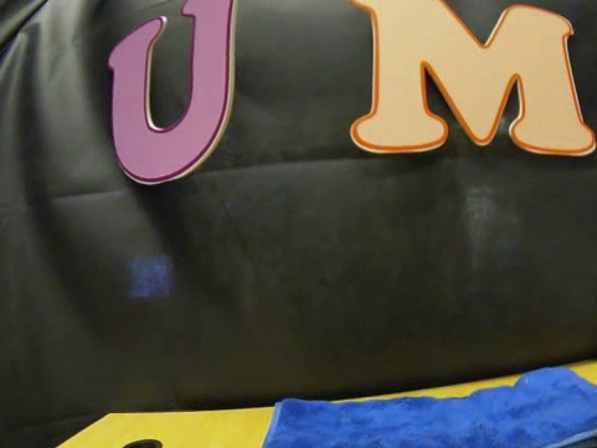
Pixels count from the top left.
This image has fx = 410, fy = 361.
the surface at x=484, y=114 depth value = 437 mm.
the surface at x=508, y=93 depth value = 438 mm.
the surface at x=564, y=389 depth value = 284 mm.
the surface at x=468, y=289 depth value = 442 mm.
